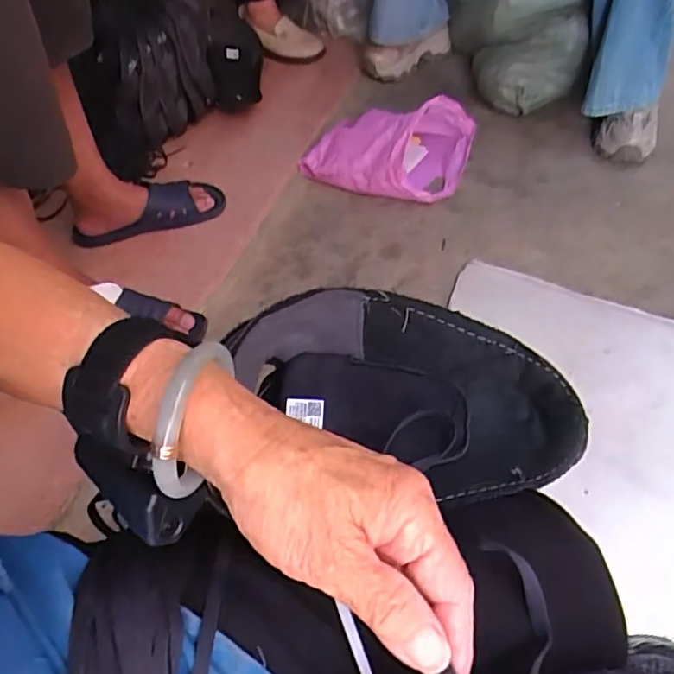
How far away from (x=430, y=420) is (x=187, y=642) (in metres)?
0.19

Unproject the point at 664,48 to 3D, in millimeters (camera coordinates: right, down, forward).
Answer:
(584, -513, 1029)

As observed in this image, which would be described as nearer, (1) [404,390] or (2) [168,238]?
(1) [404,390]

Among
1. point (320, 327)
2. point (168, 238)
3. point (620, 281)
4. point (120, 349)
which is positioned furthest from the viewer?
point (168, 238)

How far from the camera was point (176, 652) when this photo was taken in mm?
279

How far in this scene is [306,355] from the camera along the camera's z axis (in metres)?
0.41

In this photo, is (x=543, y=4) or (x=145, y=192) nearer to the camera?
(x=145, y=192)

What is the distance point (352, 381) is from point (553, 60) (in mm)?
1018

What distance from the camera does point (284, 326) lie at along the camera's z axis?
382 millimetres

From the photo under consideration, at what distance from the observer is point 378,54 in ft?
4.08

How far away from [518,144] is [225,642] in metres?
1.16

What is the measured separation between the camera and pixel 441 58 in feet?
4.34

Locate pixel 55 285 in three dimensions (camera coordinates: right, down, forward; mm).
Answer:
(-127, -23, 261)

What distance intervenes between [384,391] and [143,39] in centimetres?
106.5

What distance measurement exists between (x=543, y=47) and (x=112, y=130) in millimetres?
900

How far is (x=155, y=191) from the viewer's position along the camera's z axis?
1.05 metres

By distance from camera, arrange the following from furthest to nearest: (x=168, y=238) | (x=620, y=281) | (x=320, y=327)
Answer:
(x=168, y=238), (x=620, y=281), (x=320, y=327)

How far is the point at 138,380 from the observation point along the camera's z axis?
23.3cm

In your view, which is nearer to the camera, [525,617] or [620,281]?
[525,617]

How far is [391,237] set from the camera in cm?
105.3

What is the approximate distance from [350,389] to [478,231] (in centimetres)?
72.4

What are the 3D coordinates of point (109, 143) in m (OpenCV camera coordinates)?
(-0.492, -0.417, 1.249)

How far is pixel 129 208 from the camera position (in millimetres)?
1014
